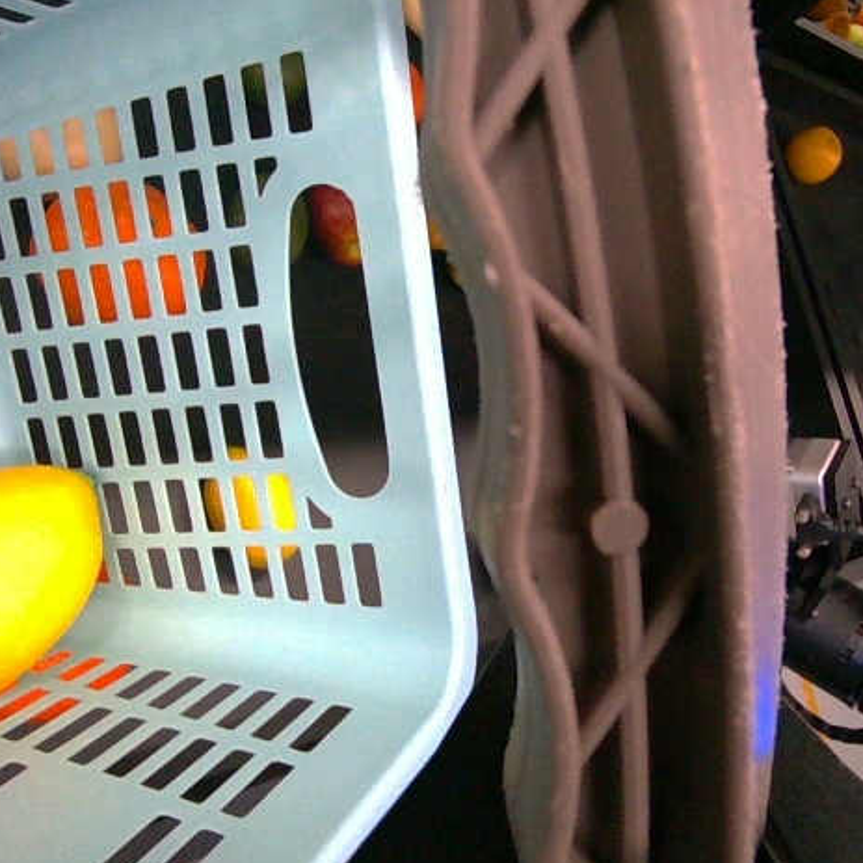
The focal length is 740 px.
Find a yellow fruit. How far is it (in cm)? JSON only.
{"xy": [4, 577], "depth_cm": 25.4}
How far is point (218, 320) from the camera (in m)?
0.27
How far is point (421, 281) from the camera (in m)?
0.23
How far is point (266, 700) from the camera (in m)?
0.26
